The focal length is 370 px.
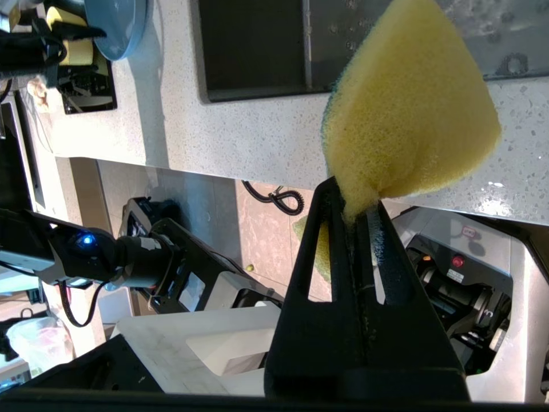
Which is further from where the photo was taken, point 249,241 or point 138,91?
point 249,241

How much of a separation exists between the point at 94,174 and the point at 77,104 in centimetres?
297.7

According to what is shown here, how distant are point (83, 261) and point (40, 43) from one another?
12.75 inches

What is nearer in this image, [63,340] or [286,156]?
[286,156]

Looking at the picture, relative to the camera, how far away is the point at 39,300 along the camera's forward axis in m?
2.261

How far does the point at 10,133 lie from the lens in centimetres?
128.1

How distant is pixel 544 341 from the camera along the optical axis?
32.25 inches

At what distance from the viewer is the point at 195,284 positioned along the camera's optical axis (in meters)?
0.635

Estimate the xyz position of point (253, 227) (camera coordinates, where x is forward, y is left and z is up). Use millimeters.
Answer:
(2019, 113, -118)

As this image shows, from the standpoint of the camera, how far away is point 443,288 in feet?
3.248

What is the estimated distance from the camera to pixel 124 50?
62.9 cm

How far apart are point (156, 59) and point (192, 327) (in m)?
0.430

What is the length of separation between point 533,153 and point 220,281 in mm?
468

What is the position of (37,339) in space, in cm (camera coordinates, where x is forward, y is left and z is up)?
(157.1, 95.3, -54.0)

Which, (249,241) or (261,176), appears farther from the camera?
(249,241)

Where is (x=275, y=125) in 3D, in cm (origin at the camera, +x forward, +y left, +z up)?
(42.3, -0.2, 9.1)

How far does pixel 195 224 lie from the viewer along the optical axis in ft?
8.092

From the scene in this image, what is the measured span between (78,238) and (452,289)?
89.7cm

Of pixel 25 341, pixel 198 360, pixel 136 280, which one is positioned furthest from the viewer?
pixel 25 341

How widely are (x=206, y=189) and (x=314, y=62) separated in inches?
68.26

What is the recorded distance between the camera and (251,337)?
0.443 metres

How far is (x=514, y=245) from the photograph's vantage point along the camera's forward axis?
0.809m

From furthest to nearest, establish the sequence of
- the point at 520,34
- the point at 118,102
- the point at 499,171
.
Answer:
the point at 118,102 → the point at 520,34 → the point at 499,171
